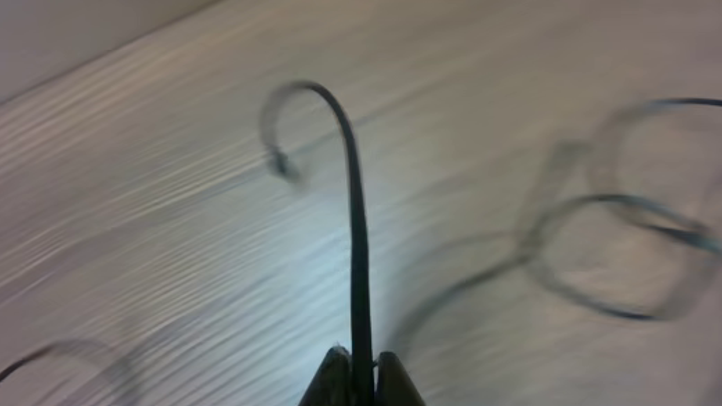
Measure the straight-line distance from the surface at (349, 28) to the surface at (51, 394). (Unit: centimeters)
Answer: about 40.9 cm
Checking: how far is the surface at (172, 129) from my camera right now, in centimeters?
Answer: about 41.3 cm
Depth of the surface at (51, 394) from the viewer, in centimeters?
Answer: about 37.4 cm
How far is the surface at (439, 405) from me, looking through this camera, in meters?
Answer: about 0.359 m
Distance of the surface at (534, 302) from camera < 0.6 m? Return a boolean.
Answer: true
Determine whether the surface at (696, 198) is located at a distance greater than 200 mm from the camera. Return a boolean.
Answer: true
